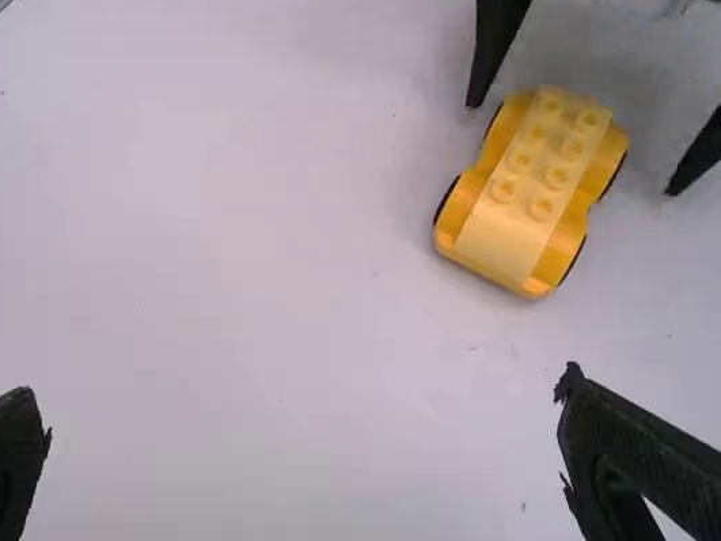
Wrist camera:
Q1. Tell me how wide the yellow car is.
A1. 5.0 centimetres

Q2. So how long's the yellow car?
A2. 8.9 centimetres

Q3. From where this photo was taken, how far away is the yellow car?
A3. 21.0 centimetres

